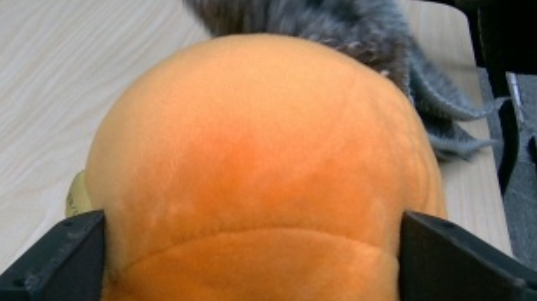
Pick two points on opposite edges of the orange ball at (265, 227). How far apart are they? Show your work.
Real span ≈ 6.8 cm
Endpoints: (106, 220), (398, 233)
Apparent span = sqrt((398 - 106)^2 + (233 - 220)^2) = 292 px
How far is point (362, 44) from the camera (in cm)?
15.8
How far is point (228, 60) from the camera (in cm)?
8.9
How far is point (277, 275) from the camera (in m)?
0.078
